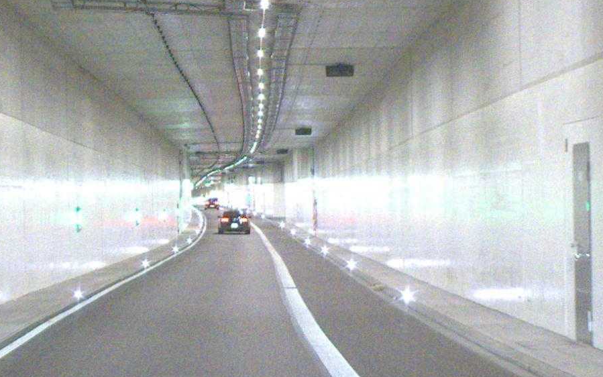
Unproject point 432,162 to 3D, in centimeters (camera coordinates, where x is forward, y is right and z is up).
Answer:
(5052, 287, 57)

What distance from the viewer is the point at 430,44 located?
4968cm

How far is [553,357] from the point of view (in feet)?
73.9

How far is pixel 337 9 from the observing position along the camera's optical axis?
41364 millimetres

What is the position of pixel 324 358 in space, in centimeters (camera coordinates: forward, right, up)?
(2316, 23, -170)

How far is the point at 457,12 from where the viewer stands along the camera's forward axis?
4230 cm

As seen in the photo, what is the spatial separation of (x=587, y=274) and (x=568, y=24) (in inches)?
121

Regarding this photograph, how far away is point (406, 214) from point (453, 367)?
132 feet

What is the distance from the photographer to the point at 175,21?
4245 centimetres

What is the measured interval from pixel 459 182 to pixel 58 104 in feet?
25.2

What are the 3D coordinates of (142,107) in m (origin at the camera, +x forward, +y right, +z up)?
(70.57, -4.88, 2.47)

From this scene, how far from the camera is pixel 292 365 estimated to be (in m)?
22.1

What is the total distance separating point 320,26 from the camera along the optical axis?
1781 inches

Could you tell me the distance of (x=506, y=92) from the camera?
34.7m

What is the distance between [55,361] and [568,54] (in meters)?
7.80

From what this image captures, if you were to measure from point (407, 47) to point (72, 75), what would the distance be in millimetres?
9327

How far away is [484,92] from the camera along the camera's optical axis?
3771 cm
